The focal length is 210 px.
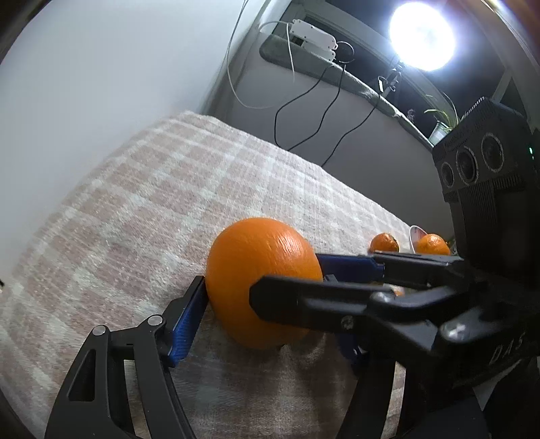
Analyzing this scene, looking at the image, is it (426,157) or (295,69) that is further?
(426,157)

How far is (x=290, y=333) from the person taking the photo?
8.3 cm

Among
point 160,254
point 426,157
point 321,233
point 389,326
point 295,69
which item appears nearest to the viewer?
point 389,326

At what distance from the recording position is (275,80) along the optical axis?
45.2 centimetres

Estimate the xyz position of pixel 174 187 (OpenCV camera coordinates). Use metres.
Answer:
(-0.083, -0.033, 0.174)

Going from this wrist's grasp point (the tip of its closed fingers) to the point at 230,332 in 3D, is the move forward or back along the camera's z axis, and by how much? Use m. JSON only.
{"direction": "back", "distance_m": 0.040}

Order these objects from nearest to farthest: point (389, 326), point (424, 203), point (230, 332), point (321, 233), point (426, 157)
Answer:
point (389, 326) → point (230, 332) → point (321, 233) → point (426, 157) → point (424, 203)

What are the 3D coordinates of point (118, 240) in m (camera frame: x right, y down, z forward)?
(-0.103, 0.011, 0.119)

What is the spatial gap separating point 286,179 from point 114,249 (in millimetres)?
212

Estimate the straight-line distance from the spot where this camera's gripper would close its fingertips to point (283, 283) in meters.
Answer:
0.06

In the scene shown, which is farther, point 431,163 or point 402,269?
point 431,163

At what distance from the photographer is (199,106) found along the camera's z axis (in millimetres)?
401

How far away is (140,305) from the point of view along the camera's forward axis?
101mm

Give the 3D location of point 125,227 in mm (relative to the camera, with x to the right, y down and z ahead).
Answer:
(-103, 2, 127)

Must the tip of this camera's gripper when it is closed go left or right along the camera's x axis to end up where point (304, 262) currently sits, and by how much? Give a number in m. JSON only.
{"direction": "right", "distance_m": 0.018}

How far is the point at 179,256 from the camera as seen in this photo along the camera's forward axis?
135mm

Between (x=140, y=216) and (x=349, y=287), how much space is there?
0.487ft

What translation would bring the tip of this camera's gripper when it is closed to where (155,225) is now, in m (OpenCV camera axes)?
(-0.083, -0.034, 0.010)

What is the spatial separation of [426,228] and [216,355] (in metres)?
0.97

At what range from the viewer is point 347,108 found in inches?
18.62

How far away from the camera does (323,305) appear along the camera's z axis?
0.06 meters

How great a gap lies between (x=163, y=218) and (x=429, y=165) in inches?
31.01

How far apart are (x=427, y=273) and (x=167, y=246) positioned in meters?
0.17

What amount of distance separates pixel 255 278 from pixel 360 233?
0.720 feet

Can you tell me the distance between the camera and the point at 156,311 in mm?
104

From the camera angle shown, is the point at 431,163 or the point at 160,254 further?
the point at 431,163

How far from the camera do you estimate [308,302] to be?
0.06 m
